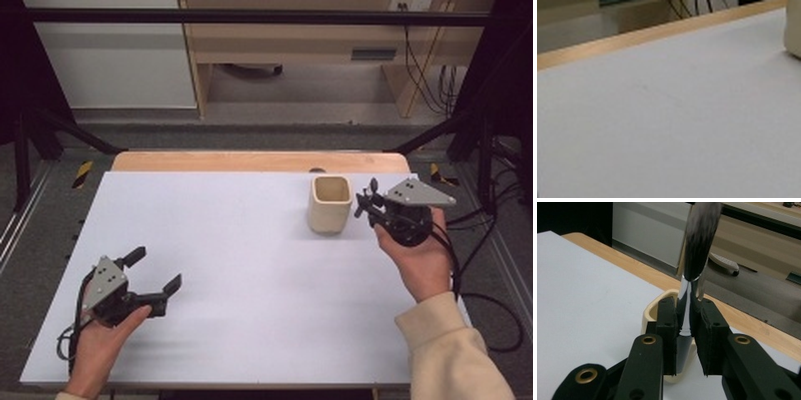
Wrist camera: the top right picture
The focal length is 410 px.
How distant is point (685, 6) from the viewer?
175.3 centimetres

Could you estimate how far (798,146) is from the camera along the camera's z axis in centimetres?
29.5

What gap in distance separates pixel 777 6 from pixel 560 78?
0.405m

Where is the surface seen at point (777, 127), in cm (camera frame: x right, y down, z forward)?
(8.5, 2.2, 31.9)

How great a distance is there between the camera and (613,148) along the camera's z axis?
29.9 cm

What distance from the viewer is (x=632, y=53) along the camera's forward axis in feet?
1.495

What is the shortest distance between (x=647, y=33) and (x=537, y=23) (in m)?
1.011

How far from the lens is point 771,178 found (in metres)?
0.265

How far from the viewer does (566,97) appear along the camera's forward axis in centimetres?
37.1

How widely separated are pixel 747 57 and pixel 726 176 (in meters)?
0.201

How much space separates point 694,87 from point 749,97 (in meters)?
0.051

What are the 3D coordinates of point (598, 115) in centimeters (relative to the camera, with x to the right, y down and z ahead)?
(-5.8, 1.4, 33.9)

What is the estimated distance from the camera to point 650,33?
0.568 m

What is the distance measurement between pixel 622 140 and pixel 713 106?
0.087 metres

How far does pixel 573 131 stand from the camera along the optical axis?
1.052 feet

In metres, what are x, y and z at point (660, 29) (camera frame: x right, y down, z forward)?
(-0.012, -0.098, 0.581)

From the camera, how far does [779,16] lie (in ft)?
1.847
